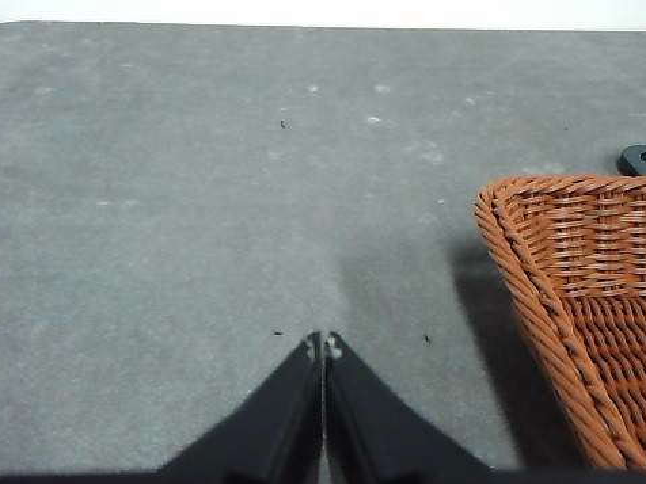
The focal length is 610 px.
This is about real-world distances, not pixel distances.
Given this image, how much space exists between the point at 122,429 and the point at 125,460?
0.051 feet

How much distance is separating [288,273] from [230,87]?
0.278 metres

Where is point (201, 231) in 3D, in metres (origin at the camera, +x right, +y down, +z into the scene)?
(-0.074, -0.007, 0.374)

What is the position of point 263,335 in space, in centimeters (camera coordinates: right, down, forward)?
(-2.9, 4.6, 30.4)

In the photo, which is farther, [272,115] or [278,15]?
[278,15]

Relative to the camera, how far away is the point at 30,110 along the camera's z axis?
1.656 feet

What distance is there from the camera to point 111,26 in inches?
27.50

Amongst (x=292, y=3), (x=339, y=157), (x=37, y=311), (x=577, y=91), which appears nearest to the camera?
(x=37, y=311)

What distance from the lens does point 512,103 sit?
0.557 m

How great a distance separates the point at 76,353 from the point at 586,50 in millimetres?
630

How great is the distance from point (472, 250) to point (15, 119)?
0.369 meters

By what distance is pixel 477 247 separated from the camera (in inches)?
14.62

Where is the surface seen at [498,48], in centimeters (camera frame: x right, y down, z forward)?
(19.6, -21.7, 68.6)

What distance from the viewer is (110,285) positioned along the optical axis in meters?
0.331

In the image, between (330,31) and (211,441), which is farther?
(330,31)

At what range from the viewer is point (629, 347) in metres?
0.292

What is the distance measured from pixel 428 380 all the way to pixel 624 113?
385mm

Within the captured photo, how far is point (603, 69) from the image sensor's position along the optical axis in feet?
2.093

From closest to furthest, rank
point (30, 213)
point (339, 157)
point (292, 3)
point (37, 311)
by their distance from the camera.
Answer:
point (37, 311) < point (30, 213) < point (339, 157) < point (292, 3)

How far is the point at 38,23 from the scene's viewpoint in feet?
2.293

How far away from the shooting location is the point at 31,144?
1.501 feet

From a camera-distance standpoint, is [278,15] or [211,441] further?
[278,15]

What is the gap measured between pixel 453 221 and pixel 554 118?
0.666 feet
